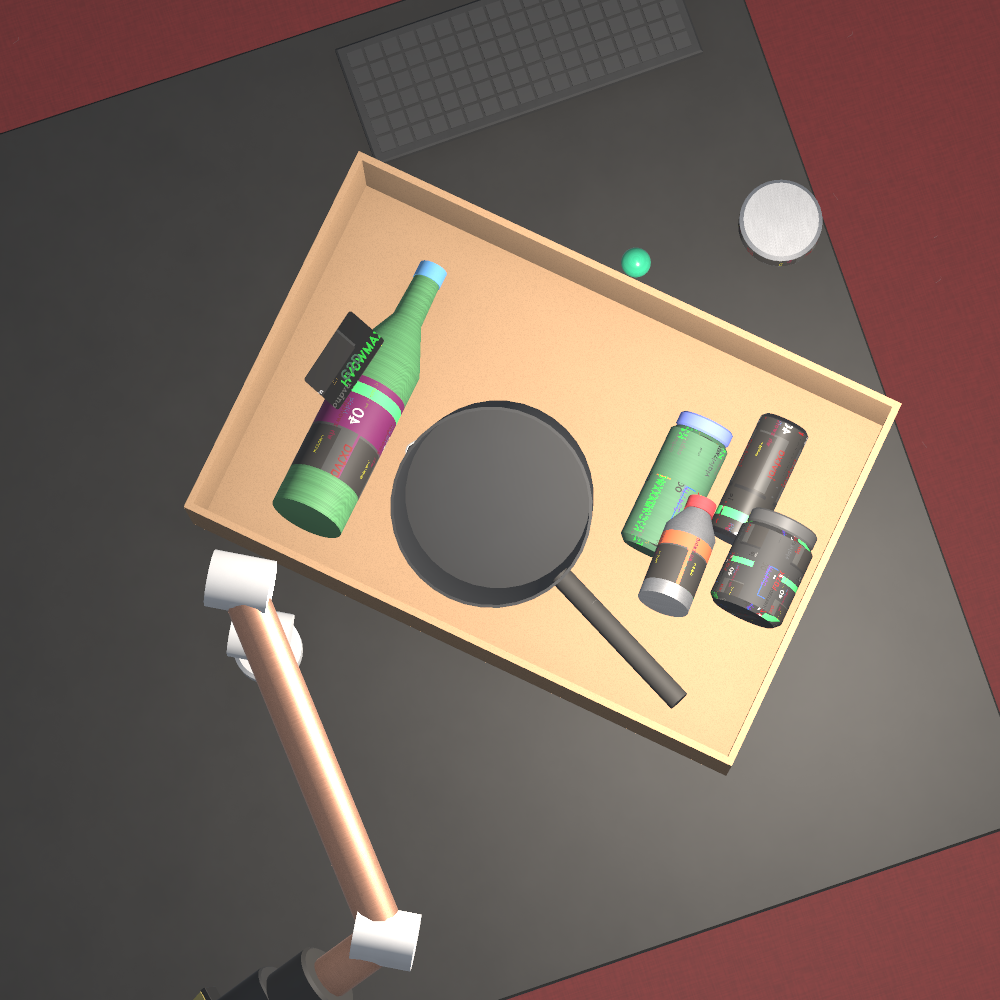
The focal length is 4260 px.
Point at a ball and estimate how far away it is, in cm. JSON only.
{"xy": [635, 262], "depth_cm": 435.5}
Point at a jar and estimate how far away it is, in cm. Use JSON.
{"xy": [676, 478], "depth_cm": 428.6}
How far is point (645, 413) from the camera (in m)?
4.36
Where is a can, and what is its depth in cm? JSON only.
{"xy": [780, 222], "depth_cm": 435.5}
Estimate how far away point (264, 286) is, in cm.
438.5
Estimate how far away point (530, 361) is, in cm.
436.9
